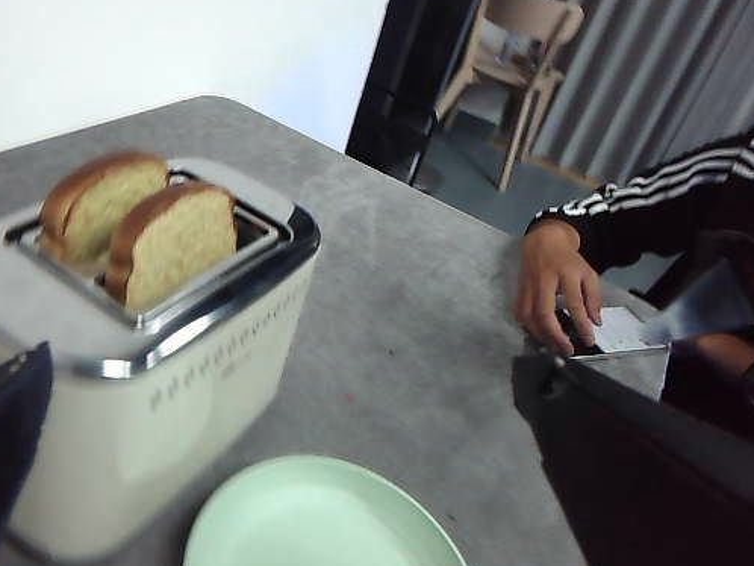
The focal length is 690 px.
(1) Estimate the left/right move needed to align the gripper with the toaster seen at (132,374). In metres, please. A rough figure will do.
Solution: left: 0.08 metres
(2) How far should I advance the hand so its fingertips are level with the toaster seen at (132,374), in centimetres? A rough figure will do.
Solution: approx. 20 centimetres
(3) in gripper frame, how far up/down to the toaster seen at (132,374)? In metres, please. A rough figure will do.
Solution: down: 0.13 metres
